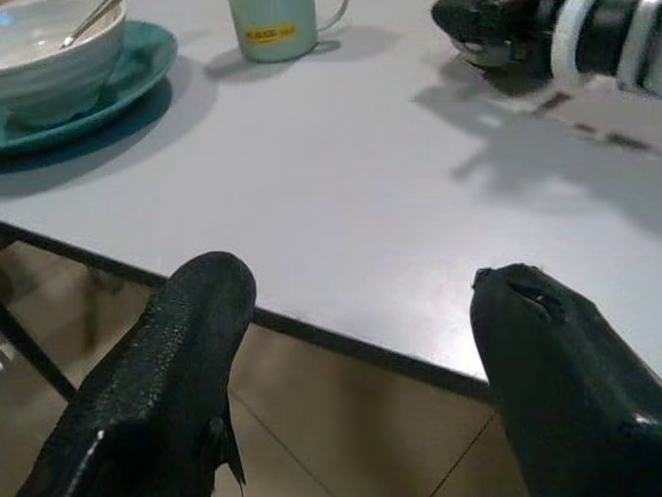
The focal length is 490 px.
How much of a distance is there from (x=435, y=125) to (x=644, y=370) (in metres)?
0.279

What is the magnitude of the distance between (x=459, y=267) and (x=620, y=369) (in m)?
0.178

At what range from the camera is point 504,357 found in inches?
3.37

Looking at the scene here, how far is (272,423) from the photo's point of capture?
0.869m

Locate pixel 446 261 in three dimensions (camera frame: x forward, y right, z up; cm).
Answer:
(24.3, 5.7, -0.6)

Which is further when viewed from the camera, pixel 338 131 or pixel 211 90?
pixel 211 90

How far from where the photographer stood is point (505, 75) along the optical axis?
1.174 ft

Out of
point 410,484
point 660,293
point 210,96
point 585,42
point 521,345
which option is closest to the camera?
point 521,345

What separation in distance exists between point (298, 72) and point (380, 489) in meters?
0.692

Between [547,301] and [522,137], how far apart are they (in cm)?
25.5

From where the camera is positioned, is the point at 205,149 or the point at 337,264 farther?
the point at 205,149

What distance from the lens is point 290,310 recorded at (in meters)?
0.232

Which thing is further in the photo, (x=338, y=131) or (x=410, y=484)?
(x=410, y=484)

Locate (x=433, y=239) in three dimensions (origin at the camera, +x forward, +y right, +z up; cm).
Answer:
(25.4, 5.3, 0.5)

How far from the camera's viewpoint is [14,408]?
911 mm

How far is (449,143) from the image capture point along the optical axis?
30.9 cm

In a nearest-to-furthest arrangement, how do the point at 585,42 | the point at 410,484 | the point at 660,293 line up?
the point at 660,293 < the point at 585,42 < the point at 410,484

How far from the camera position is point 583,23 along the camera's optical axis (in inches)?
9.86

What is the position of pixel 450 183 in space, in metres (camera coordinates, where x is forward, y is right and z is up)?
(0.283, 0.069, 0.038)

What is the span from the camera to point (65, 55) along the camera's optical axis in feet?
1.019

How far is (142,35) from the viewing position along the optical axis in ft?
1.387

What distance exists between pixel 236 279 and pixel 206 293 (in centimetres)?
1.4

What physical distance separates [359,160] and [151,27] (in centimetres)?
25.3
